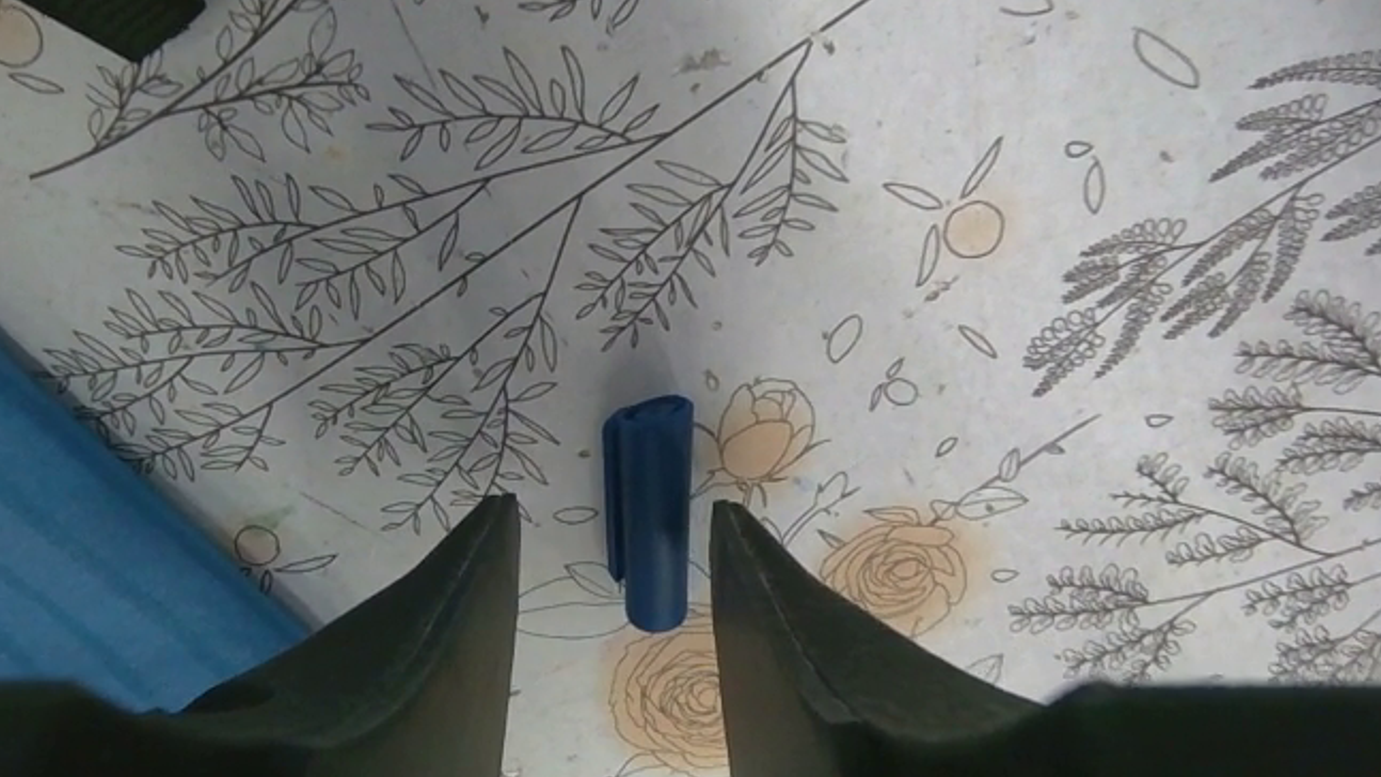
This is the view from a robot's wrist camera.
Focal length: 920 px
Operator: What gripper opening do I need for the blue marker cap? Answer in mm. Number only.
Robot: 14
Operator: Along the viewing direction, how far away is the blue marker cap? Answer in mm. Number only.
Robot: 145
